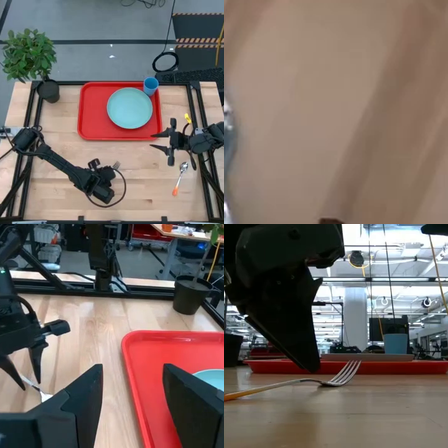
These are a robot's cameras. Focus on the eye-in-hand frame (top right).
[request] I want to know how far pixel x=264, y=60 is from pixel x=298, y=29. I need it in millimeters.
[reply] about 13mm
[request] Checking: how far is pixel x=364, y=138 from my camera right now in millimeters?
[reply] about 137mm
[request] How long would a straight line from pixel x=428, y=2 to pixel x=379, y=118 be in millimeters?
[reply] about 36mm
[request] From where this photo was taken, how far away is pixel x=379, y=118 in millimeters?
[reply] about 139mm
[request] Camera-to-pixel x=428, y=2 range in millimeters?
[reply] about 149mm
